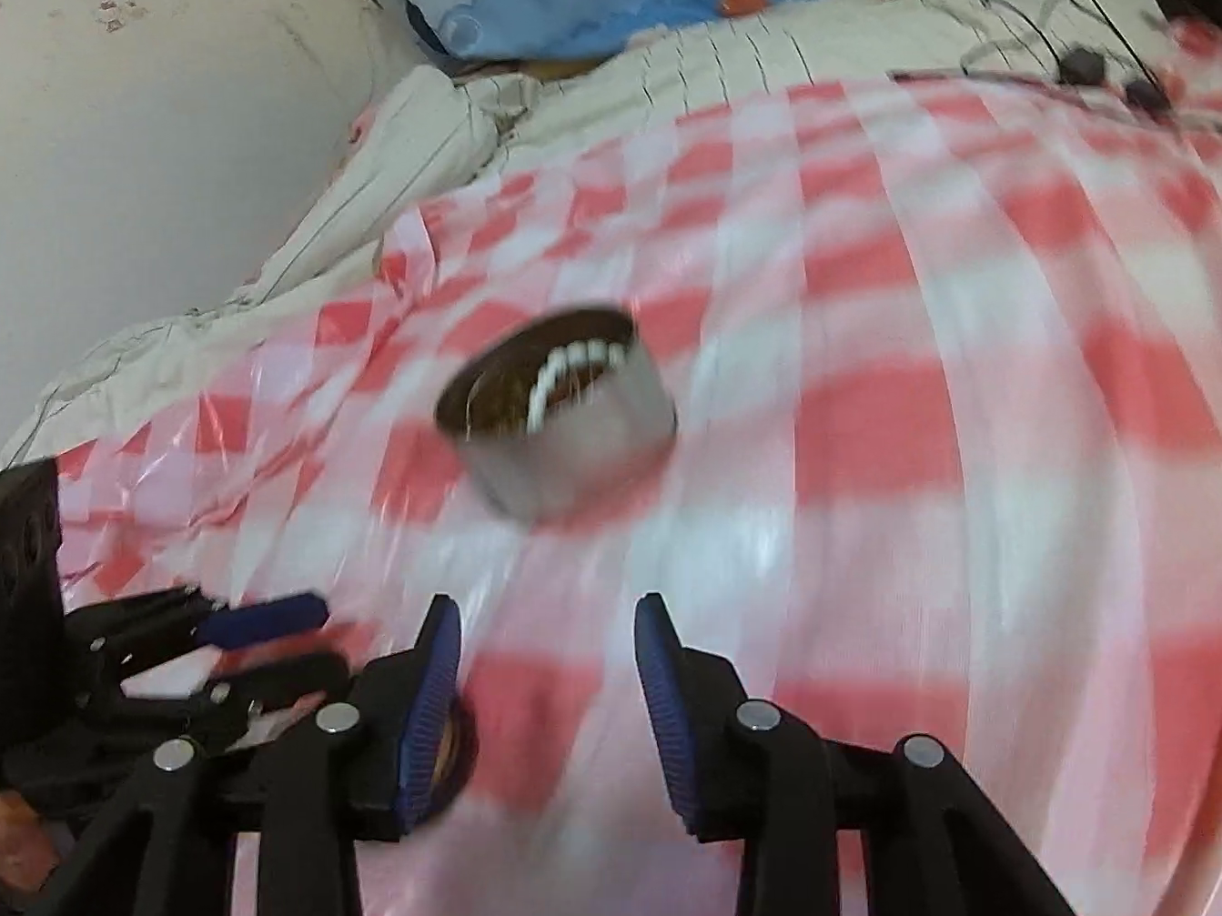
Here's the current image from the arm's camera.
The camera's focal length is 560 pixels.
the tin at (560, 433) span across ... 8.9 centimetres
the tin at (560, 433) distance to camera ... 20.6 centimetres
